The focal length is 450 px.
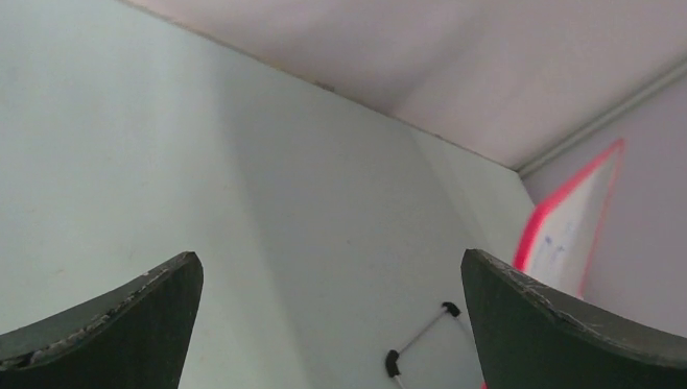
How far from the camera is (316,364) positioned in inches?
14.66

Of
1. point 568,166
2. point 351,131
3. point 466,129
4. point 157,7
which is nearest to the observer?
point 157,7

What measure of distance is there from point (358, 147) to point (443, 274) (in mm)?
202

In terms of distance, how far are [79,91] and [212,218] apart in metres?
0.151

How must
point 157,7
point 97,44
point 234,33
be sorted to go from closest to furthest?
point 97,44 → point 157,7 → point 234,33

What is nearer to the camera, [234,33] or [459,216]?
[234,33]

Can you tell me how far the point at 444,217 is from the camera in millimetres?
665

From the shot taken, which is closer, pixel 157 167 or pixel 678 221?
pixel 157 167

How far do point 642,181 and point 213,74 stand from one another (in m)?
0.784

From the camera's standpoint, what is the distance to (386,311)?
0.466 metres

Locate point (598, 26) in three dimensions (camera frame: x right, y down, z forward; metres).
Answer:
(0.396, -0.261, 0.704)

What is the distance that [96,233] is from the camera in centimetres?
31.3

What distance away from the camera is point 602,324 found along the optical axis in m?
0.085

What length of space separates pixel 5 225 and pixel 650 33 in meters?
0.908

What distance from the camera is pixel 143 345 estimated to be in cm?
10.2

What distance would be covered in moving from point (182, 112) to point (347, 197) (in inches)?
8.11

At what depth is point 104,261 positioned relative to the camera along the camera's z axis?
30.5 centimetres

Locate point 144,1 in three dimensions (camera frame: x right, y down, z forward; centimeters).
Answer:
(-21.8, -21.1, 48.9)

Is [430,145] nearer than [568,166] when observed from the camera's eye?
Yes

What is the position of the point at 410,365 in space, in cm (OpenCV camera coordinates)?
(6.7, 17.1, 44.5)

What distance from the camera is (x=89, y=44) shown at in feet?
1.328

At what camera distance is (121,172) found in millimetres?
353

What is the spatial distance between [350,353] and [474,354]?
7.74 inches
